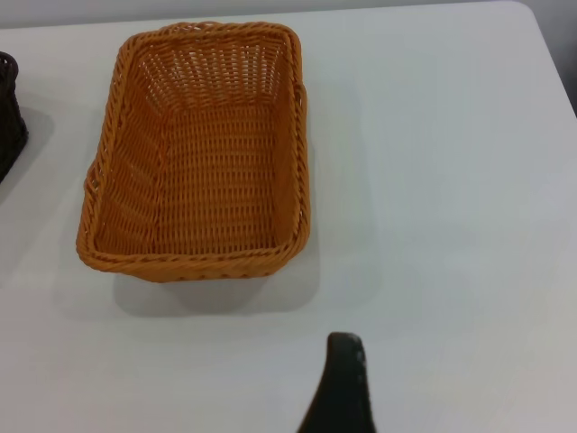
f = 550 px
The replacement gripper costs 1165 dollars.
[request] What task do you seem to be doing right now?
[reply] It's not certain, but I may be about to place something in a container or pick one up.
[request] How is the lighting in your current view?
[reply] The scene is brightly and fairly evenly lit, with soft shadows on the white surface.
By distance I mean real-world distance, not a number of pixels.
[request] The point at <238, 215> from the point at <160, 207>, distance? Tell me briefly.
[reply] Estimated: 8.3 cm.
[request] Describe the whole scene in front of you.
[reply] An empty brown woven basket sits on a plain white surface. A dark object is partly visible at the left edge, and a dark shape that may be part of my gripper reaches up from the bottom. The rest of the surface is bare.
[request] What distance is the point at <105, 220> from the camera at? Tell me briefly.
[reply] About 48.6 cm from the camera.
[request] The point at <160, 207> or the point at <192, 361>: which one is farther away from the camera? Tell me briefly.
[reply] the point at <160, 207>
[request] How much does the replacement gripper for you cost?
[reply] 1165 dollars
